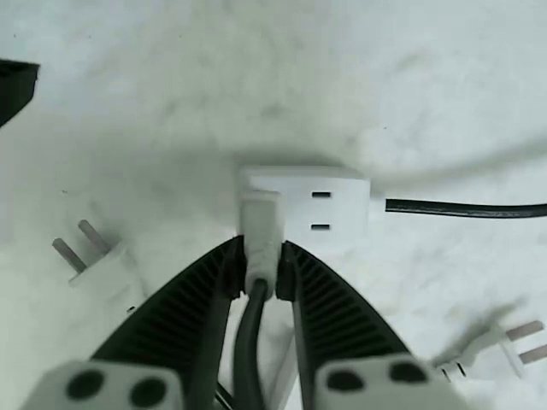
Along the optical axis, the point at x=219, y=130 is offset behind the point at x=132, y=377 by 0.085 metres.
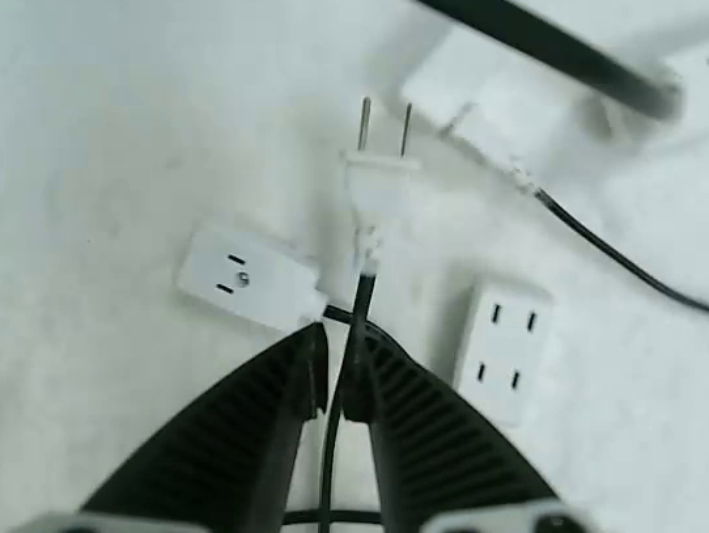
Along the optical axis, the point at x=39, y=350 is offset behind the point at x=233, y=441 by 0.180 metres.
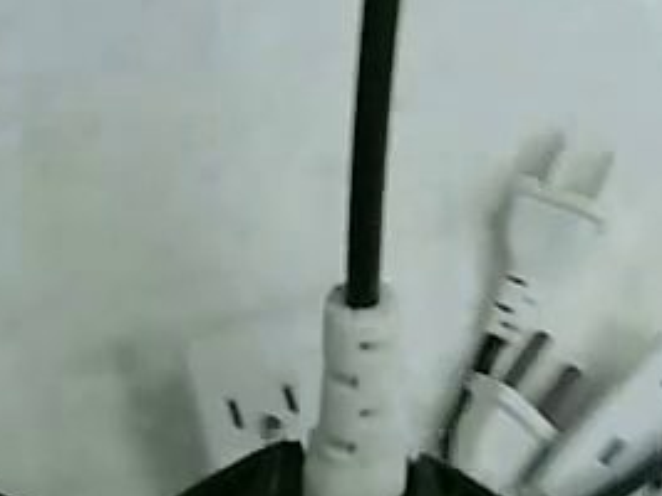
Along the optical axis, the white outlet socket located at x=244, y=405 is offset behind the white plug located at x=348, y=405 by 0.114 metres.
